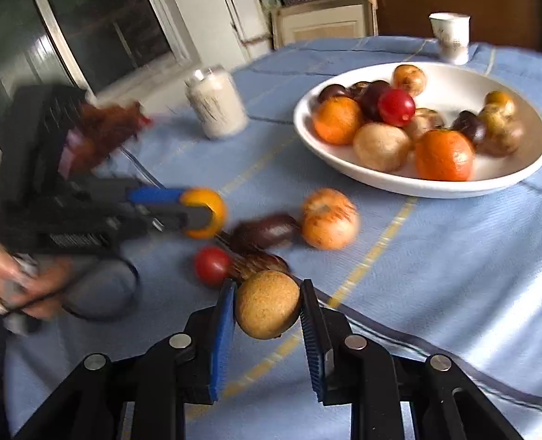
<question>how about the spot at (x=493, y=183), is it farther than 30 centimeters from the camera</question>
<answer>No</answer>
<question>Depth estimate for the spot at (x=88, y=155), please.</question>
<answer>Approximately 70.2 centimeters.</answer>
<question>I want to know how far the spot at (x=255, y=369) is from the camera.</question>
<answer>14.4 centimeters, roughly.</answer>
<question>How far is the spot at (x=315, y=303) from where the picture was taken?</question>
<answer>Close to 9.9 centimeters.</answer>
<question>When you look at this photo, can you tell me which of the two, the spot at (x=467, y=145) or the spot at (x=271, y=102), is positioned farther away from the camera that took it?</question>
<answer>I'd go with the spot at (x=271, y=102).</answer>
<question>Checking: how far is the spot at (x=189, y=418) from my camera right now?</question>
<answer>The camera is 12.5 centimeters from the spot at (x=189, y=418).</answer>
